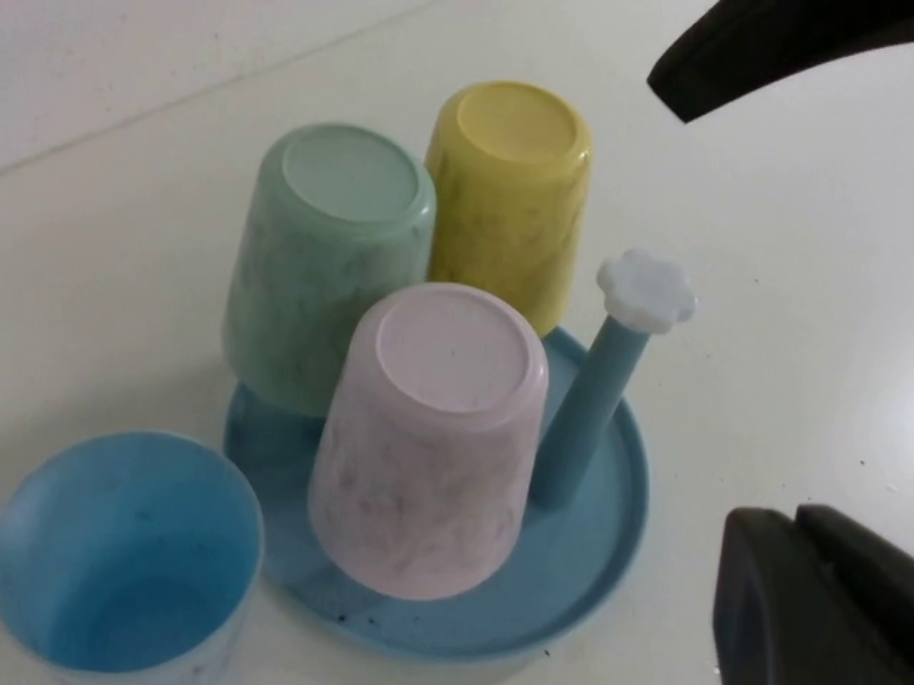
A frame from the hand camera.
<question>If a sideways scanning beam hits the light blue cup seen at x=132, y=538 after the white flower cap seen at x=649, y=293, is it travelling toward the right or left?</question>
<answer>Left.</answer>
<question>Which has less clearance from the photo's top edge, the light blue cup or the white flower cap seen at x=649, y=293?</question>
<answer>The white flower cap.</answer>
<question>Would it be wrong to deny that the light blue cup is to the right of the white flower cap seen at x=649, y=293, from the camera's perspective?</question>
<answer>No.</answer>
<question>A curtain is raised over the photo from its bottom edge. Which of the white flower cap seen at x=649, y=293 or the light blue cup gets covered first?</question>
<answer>The light blue cup.</answer>
